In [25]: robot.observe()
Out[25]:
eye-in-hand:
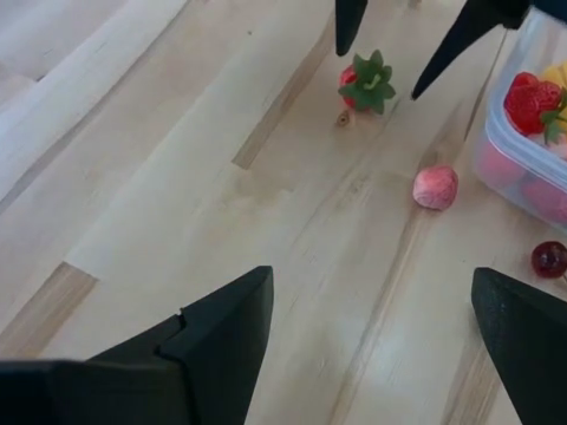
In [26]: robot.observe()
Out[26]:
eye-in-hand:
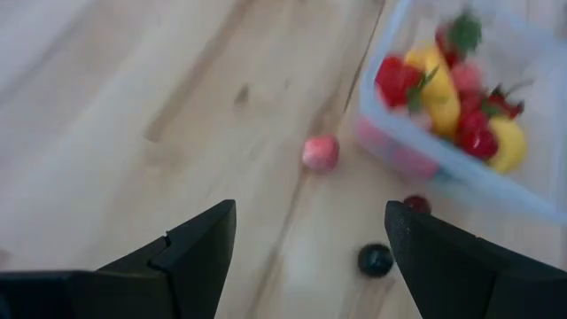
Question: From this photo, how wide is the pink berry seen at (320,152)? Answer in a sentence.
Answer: I'd say 2.6 cm.

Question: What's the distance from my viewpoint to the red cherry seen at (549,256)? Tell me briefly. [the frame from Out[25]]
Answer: Around 23.1 cm.

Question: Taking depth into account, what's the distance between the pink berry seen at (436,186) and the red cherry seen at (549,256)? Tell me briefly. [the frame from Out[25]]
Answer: Estimated: 8.0 cm.

